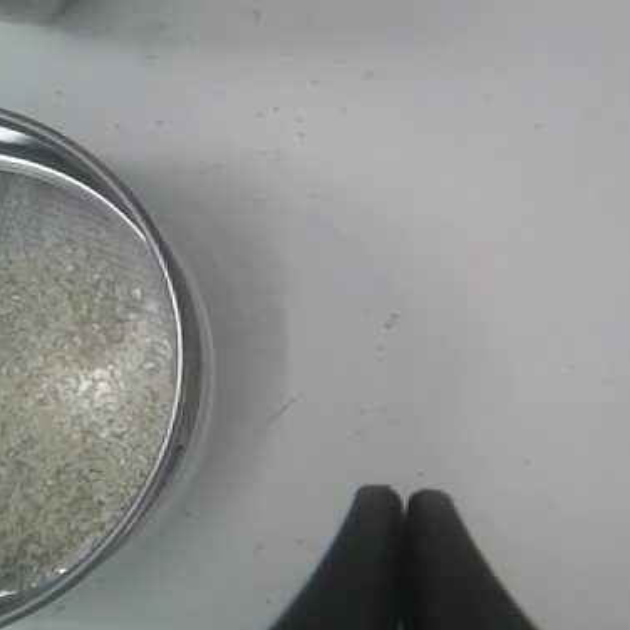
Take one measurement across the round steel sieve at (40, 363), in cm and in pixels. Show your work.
True span ≈ 19.9 cm
Edges: (40, 124), (40, 607)
Span in pixels = 607 − 124 = 483 px
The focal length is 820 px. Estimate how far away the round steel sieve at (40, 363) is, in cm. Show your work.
Distance from the camera = focal length × true span ÷ span in pixels = 820 × 19.9 ÷ 483 = 33.8 cm
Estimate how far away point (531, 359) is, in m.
0.379
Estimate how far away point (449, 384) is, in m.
0.377
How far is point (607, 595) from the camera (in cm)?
36.2
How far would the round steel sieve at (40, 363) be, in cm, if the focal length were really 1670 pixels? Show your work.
Distance from the camera = focal length × true span ÷ span in pixels = 1670 × 19.9 ÷ 483 = 68.8 cm
